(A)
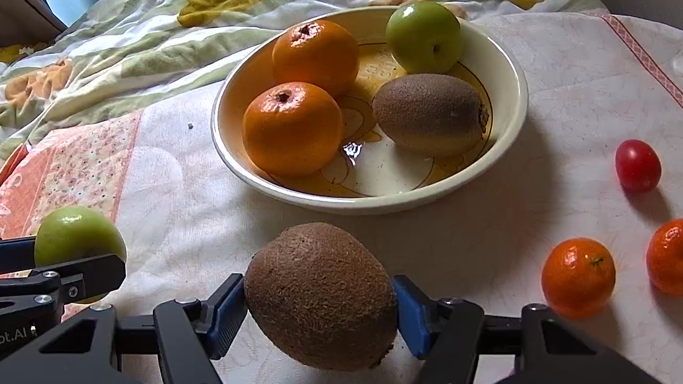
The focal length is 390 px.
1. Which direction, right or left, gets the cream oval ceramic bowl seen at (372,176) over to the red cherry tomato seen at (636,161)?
right
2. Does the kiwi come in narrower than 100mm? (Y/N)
Y.
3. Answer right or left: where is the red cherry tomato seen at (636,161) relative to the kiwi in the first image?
right
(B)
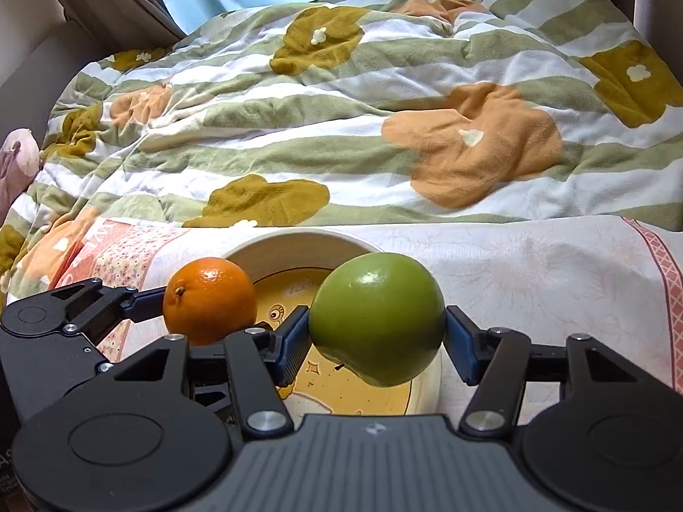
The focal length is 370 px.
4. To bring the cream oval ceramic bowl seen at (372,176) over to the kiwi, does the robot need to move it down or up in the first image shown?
down
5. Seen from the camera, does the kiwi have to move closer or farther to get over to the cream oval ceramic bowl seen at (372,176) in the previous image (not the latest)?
farther
